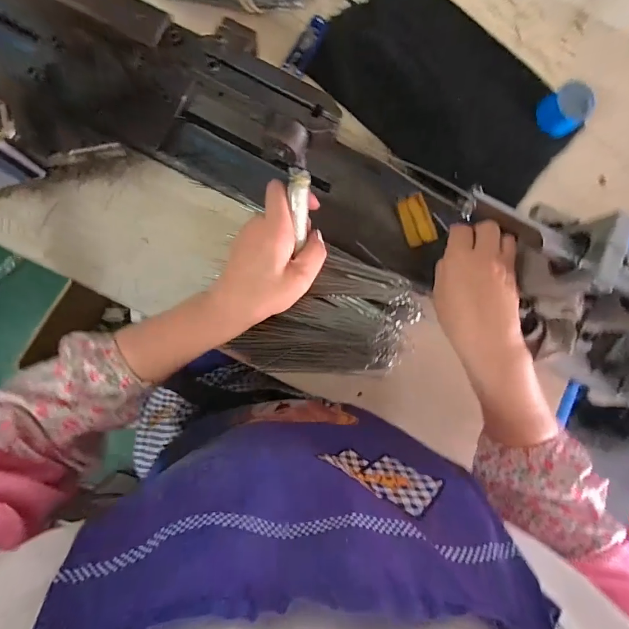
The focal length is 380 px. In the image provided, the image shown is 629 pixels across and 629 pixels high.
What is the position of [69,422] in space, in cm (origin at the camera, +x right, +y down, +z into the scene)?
(-16.3, 7.1, 25.1)

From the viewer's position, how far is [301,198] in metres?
0.296

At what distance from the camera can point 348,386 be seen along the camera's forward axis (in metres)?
0.441

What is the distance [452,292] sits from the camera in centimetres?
33.7

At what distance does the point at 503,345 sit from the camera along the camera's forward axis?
317 millimetres

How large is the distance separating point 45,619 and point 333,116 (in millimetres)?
318

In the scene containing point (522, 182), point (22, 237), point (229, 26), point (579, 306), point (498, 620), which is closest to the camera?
point (498, 620)

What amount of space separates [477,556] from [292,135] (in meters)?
0.285

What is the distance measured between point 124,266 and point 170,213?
0.078 meters

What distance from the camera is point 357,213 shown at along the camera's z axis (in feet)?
1.316

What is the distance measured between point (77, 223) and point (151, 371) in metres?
0.231

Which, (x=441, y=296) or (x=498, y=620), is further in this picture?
(x=441, y=296)

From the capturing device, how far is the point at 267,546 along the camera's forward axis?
0.179 metres

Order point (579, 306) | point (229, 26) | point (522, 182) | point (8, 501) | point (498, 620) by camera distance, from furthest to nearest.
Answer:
point (522, 182) > point (579, 306) > point (229, 26) > point (8, 501) > point (498, 620)

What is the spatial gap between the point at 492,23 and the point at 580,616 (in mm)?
594

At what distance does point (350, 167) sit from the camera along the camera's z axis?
392mm

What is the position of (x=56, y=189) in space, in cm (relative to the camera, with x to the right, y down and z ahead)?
(-28.2, -13.7, 39.4)

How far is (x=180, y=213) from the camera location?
41.1 cm

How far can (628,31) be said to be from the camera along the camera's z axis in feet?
1.567

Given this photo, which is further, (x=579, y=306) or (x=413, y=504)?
(x=579, y=306)

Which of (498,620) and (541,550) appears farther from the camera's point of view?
(541,550)

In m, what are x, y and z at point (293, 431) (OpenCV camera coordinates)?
(-0.016, 0.086, 0.286)

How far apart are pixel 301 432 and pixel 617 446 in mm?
735
